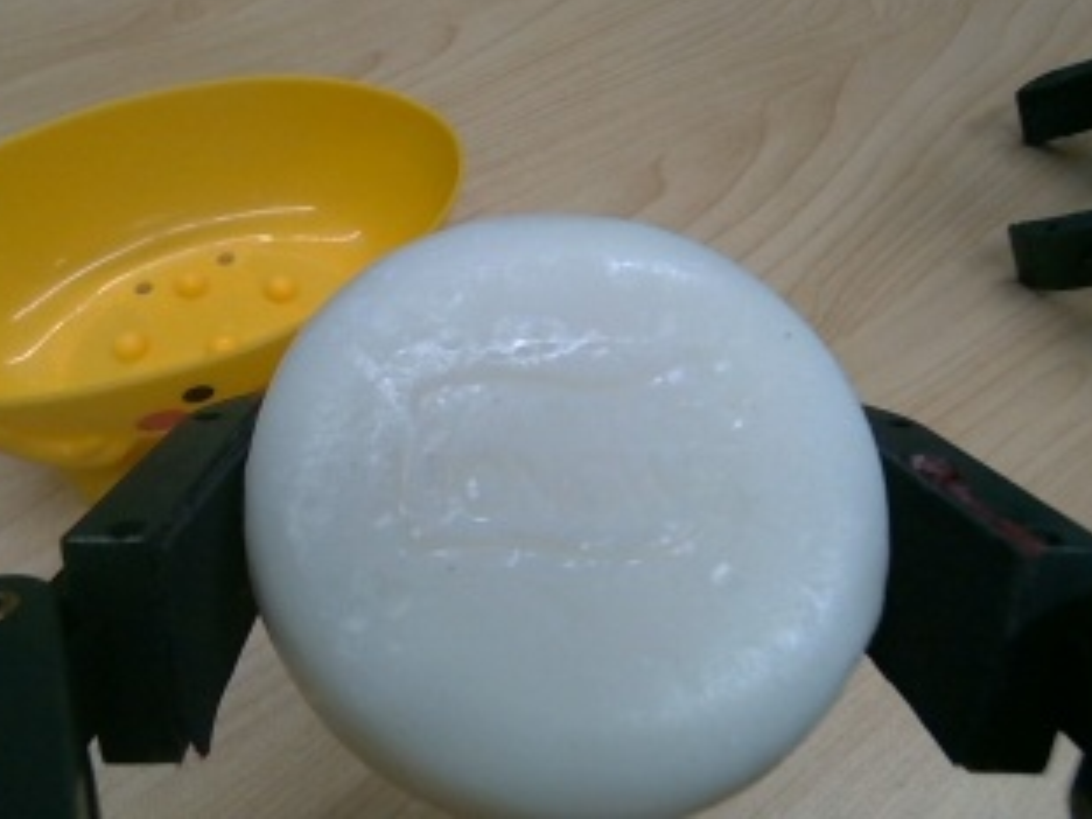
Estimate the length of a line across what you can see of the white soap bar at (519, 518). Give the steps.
Physical size ~ 6.1 cm
Edge pixels: (250, 518), (883, 518)
Size in pixels = 883 - 250 = 633 px
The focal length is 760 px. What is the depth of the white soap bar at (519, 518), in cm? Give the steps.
Distance = focal length * physical size / size in pixels = 760 * 6.1 / 633 = 7.3 cm
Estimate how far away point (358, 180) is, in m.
0.183
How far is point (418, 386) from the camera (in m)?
0.074
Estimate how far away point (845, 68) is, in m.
0.291
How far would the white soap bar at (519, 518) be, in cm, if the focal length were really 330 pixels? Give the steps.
Distance = focal length * physical size / size in pixels = 330 * 6.1 / 633 = 3.2 cm
